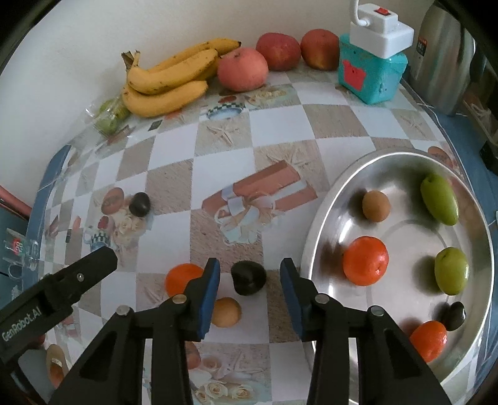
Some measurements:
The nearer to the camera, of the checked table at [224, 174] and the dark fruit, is the dark fruit.
